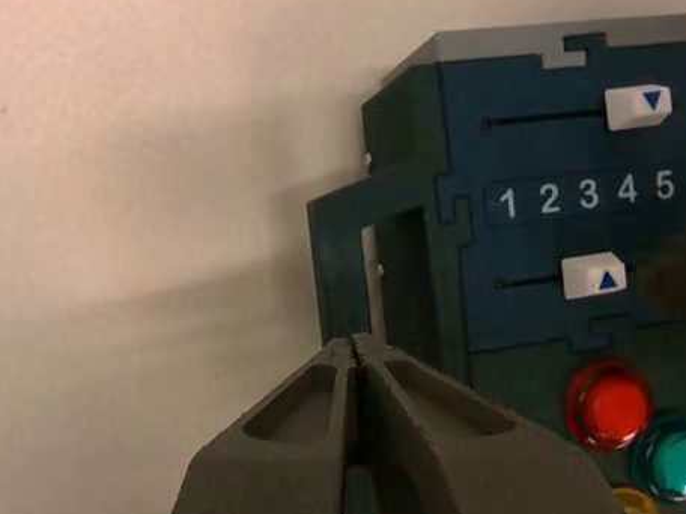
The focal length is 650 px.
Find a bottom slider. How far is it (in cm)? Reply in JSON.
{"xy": [593, 277], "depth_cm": 21.3}
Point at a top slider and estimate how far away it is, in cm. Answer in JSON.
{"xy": [637, 108], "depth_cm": 21.2}
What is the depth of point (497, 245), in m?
0.222
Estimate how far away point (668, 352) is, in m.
0.234
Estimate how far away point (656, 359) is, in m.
0.233
